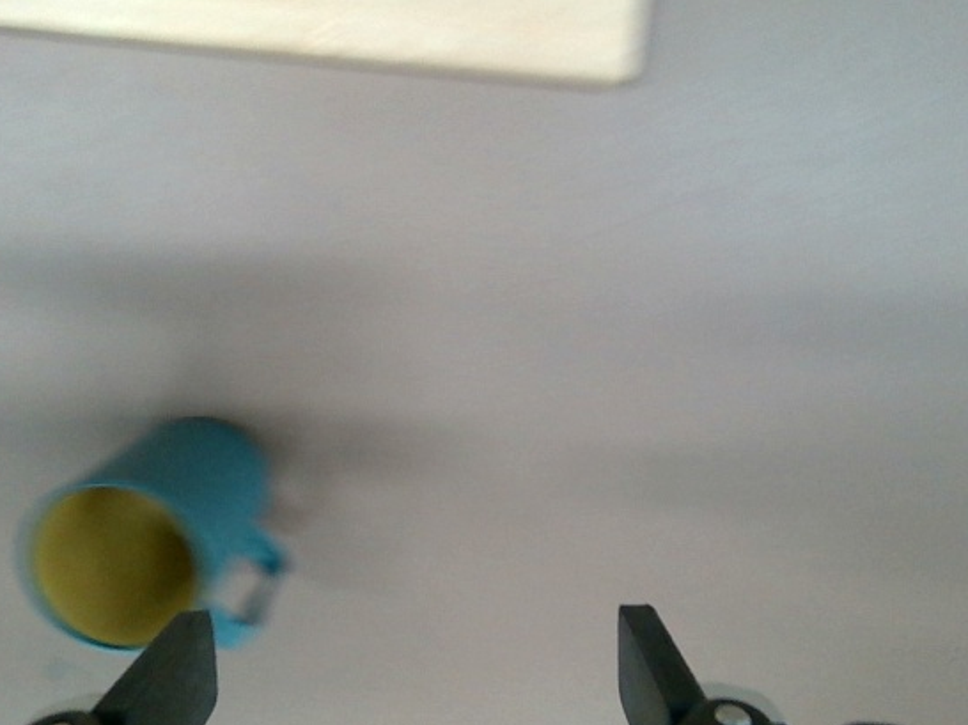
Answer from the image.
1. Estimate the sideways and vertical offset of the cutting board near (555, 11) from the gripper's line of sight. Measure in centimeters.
right by 5.5 cm, up by 20.5 cm
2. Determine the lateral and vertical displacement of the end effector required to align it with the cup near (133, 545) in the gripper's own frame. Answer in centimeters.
left by 15.2 cm, down by 4.8 cm
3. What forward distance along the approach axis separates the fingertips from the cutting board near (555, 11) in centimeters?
17.2 cm
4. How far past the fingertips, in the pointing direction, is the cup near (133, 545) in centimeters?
17.3 cm
